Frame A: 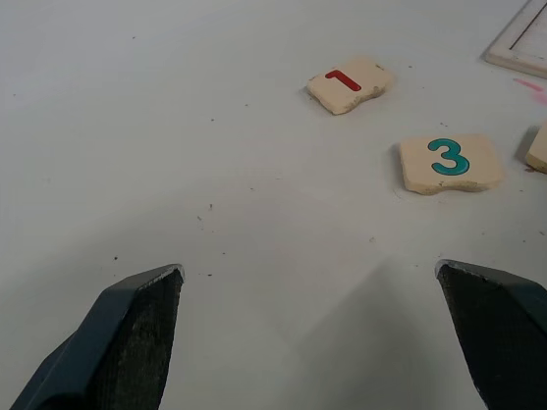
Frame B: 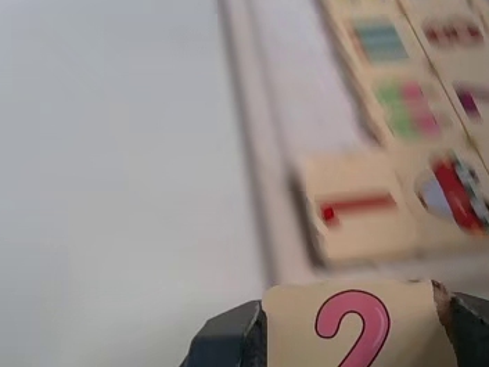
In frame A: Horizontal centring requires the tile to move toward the left.
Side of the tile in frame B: right.
